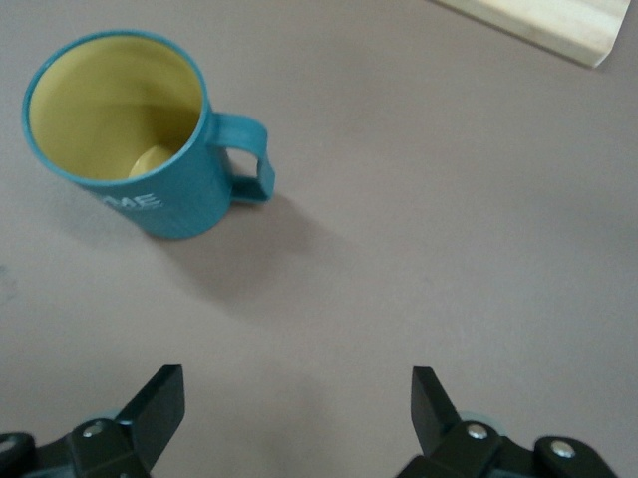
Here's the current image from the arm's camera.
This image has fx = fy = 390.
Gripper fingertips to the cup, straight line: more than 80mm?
yep

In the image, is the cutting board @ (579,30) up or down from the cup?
up

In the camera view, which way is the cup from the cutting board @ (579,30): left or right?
left

